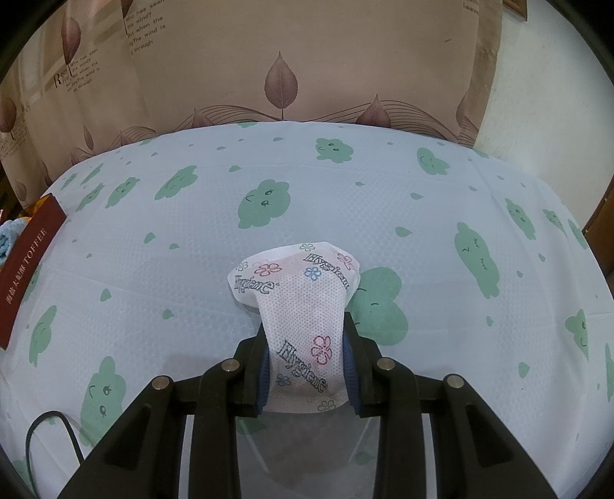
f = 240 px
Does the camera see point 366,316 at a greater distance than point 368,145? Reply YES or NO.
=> NO.
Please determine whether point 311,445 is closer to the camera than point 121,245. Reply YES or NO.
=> YES.
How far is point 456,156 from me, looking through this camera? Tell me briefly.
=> Point 456,156 sits about 26.1 centimeters away.
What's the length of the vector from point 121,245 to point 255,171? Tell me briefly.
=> Roughly 15.4 centimeters.
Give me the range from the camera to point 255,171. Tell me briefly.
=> Approximately 23.0 centimeters.
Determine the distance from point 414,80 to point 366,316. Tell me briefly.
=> My estimate is 31.9 centimeters.
